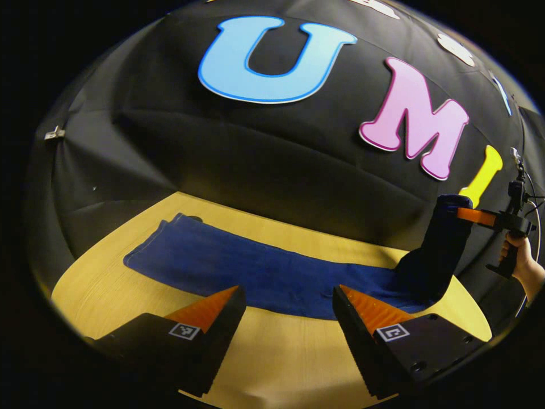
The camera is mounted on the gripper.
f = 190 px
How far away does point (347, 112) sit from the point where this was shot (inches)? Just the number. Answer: 12.8
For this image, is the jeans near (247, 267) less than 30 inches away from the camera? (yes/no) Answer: yes
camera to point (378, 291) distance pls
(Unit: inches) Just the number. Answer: 13.0
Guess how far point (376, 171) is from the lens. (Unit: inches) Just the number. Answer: 15.5
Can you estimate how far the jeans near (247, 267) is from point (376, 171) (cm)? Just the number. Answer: 39.7
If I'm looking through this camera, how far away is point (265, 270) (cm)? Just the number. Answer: 35.0
